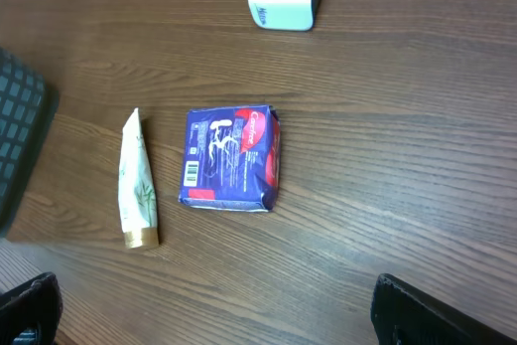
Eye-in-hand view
the white barcode at (x=192, y=168) left-right relation to gripper - left
forward gripper travel left to the purple pack - 28.1 cm
remaining fingertip advance to the white barcode at (x=192, y=168) - 31.4 cm
